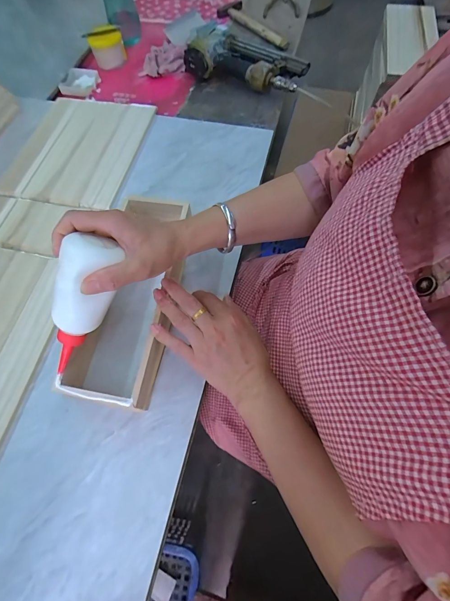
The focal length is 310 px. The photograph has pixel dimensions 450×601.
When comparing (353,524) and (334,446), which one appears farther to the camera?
(353,524)

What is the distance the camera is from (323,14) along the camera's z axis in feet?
6.33

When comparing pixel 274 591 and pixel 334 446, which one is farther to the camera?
pixel 274 591

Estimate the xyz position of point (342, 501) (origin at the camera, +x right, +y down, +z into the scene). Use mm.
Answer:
(94, 160, 276)

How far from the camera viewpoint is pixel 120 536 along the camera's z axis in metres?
0.34

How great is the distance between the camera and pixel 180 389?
397 millimetres

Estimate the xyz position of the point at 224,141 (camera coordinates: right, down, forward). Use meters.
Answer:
(-0.004, -0.307, 0.559)

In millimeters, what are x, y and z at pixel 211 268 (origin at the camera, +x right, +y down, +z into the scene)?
(-23, -51, 452)

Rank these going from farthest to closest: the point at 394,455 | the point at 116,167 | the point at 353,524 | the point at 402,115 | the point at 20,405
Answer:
1. the point at 116,167
2. the point at 20,405
3. the point at 353,524
4. the point at 402,115
5. the point at 394,455

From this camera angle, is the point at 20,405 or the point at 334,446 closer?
the point at 334,446

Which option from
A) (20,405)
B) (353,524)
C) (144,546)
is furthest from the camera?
(20,405)

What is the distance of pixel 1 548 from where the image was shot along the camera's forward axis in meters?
0.34

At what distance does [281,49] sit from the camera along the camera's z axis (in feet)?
2.20

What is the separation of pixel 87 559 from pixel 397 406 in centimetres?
35.3

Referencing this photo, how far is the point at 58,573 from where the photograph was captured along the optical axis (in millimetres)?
333

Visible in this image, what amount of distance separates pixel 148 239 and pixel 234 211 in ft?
0.35

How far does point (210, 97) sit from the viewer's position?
24.55 inches

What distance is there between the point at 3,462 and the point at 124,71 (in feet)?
2.73

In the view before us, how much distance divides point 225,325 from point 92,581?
28.5 cm

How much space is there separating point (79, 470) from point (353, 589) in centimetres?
28.2

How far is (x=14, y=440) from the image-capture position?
0.37 m

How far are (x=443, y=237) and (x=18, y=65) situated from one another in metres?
1.00

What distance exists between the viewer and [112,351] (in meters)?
0.41
